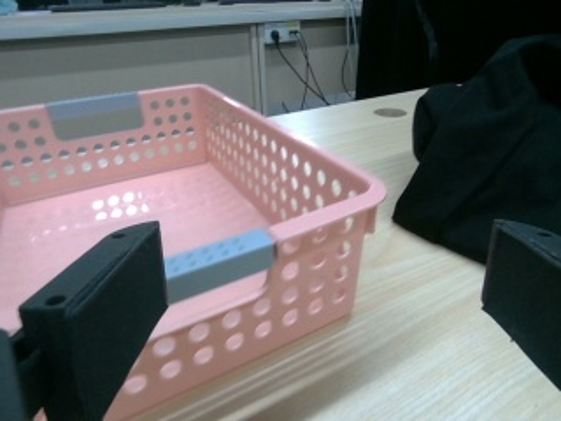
Prompt: Depth to the point at column 535, row 37, please.
Response: about 27.7cm

Prompt: How far is the point at column 479, row 220 from the point at column 377, row 28?
Response: about 145.4cm

Prompt: Estimate how far from the lens the point at column 377, row 28 is.
Response: about 149.2cm

Prompt: Give me the direct distance from the point at column 86, row 351 to the point at column 241, row 206.
Response: about 26.8cm

Prompt: What is the Euclidean distance between the point at column 204, row 220 and the point at column 72, row 125?
Response: about 15.6cm

